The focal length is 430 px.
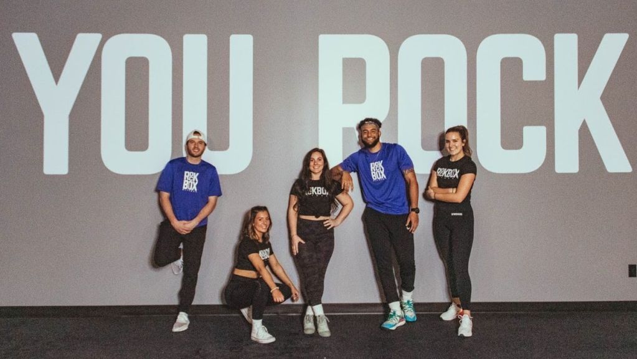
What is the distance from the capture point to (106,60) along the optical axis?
372 cm

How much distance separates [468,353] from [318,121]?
211 centimetres

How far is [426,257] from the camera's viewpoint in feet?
12.3

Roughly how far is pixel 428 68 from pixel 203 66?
193 cm

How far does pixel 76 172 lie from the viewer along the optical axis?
3697 millimetres

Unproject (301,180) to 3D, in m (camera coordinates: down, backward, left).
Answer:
(0.01, -3.39, 0.13)

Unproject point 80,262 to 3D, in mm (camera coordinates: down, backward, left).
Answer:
(703, -3680, 2012)

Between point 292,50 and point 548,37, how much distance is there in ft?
7.25

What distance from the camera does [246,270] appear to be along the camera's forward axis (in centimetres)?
320

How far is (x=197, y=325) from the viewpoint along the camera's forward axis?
341cm

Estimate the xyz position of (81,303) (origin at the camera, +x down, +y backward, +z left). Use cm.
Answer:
(105, -368, 201)

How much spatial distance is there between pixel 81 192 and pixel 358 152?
2.36m

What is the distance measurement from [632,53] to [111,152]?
14.9 feet

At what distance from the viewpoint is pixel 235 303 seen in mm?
3166

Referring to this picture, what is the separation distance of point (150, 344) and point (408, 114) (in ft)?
8.77

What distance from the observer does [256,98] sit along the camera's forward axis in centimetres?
374

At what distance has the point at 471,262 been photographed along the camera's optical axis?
12.3 ft

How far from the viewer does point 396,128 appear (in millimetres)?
3742
